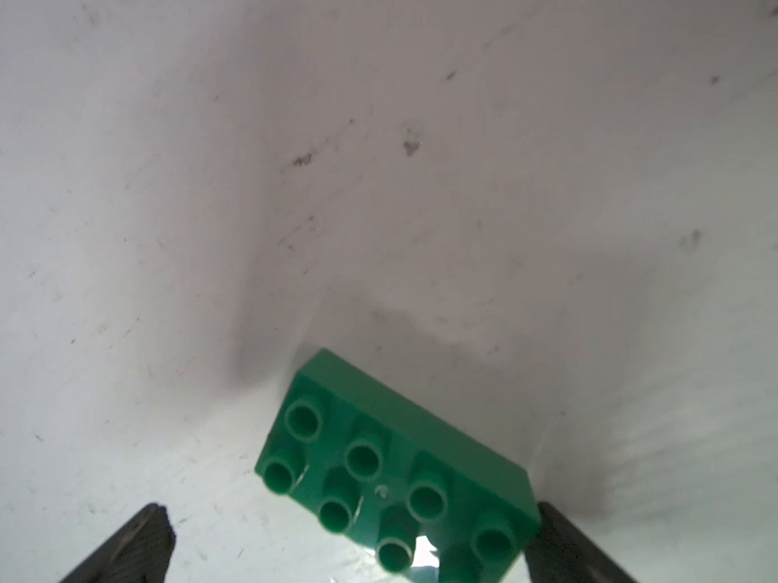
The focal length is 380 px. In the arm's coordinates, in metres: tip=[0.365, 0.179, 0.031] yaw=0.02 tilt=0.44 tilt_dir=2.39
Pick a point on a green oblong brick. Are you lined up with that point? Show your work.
Green oblong brick: at (394, 494)
Going straight down, the gripper lands at: (350, 523)
Gap right in the picture ~ 0.011 m
Gap up in the picture ~ 0.009 m
Picture right, in the arm's axes = (cos(yaw), sin(yaw)) = (cos(0.02), sin(0.02)) = (1.000, 0.020)
Picture up, in the arm's axes = (-sin(yaw), cos(yaw)) = (-0.020, 1.000)
Move = gap right * picture right + gap up * picture up = 0.011 * (1.000, 0.020) + 0.009 * (-0.020, 1.000) = (0.011, 0.009) m
New position = tip + move = (0.365, 0.179) + (0.011, 0.009) = (0.376, 0.188) m
Distance to move = sqrt(0.011**2 + 0.009**2) = 0.014 m
Lined up (within 0.02 m)? 0.014 < 0.02, so yes
